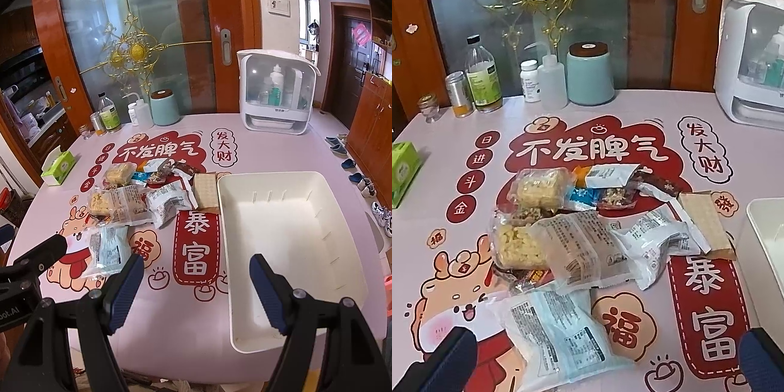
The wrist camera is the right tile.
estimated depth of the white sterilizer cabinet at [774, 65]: 0.55 m
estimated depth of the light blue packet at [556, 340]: 0.30 m
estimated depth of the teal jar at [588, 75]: 0.66 m
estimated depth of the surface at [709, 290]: 0.37 m
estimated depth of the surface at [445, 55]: 0.72 m
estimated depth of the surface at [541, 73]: 0.66 m
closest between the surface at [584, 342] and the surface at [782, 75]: The surface at [584, 342]
